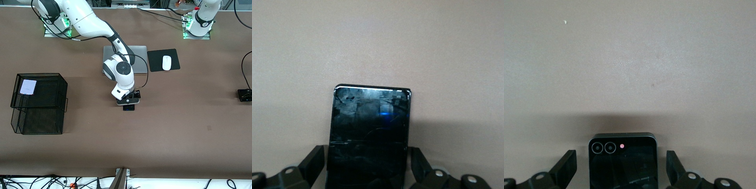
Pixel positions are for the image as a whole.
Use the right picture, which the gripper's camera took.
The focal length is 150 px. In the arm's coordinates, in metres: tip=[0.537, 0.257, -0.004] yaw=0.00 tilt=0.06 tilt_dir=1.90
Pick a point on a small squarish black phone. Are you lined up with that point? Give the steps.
Small squarish black phone: pixel (622, 161)
Going straight down, the gripper lands at: (621, 153)
Offset right in the image ≈ 0.002 m
Offset up in the image ≈ -0.004 m
Image right, in the arm's axes = (cos(yaw), sin(yaw)) = (cos(0.00), sin(0.00)) = (1.000, 0.000)
Image up, in the arm's axes = (-sin(yaw), cos(yaw)) = (0.000, 1.000)
Move = offset right × image right + offset up × image up = 0.002 × (1.000, 0.000) + (-0.004) × (0.000, 1.000) = (0.002, -0.004) m
Target = tip + move = (0.537, 0.257) + (0.002, -0.004) = (0.539, 0.253) m
Length of the move = √(0.002² + (-0.004)²) = 0.004 m
Lined up (within 0.02 m)? 0.004 < 0.02, so yes
